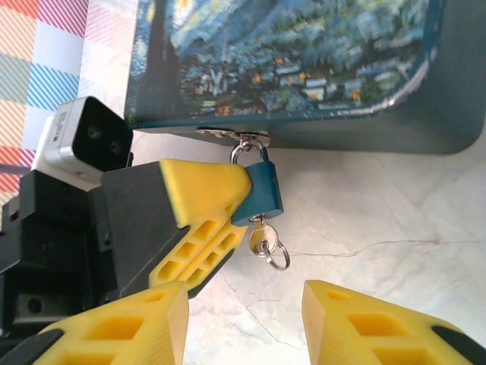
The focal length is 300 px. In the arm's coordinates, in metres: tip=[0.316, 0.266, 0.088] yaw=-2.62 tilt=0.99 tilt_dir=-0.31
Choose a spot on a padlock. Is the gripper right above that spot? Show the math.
Padlock: at (262, 201)
Spot straight below the gripper: (356, 276)
Gap right in the image ~ -0.016 m
Gap up in the image ~ 0.034 m
Image right, in the arm's axes = (cos(yaw), sin(yaw)) = (cos(-2.62), sin(-2.62)) = (-0.867, -0.498)
Image up, in the arm's axes = (-sin(yaw), cos(yaw)) = (0.498, -0.867)
Move = gap right * image right + gap up * image up = -0.016 * (-0.867, -0.498) + 0.034 * (0.498, -0.867) = (0.031, -0.022) m
Goal = tip + move = (0.316, 0.266) + (0.031, -0.022) = (0.347, 0.244) m
Length of the move = sqrt(0.031**2 + (-0.022)**2) = 0.038 m
Lined up (within 0.02 m)? 0.038 >= 0.02, so no
